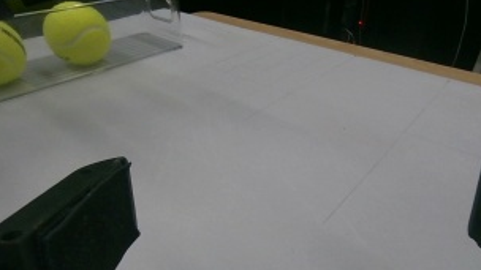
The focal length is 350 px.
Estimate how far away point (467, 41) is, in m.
1.406
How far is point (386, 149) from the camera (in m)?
0.272
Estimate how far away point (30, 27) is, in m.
0.315
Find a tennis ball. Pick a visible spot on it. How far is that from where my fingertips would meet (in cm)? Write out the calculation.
Where the fingertips would meet: at (300, 179), depth ≈ 11.2 cm
Tennis ball: at (76, 32), depth ≈ 34.8 cm
Forward = object depth - fingertip depth = 34.8 - 11.2 = 23.6 cm
Right of the fingertips ≈ -20.9 cm
Down from the fingertips ≈ -13.6 cm
Distance = √(forward² + right² + down²) = √(23.6² + (-20.9)² + (-13.6)²) = 34.3 cm
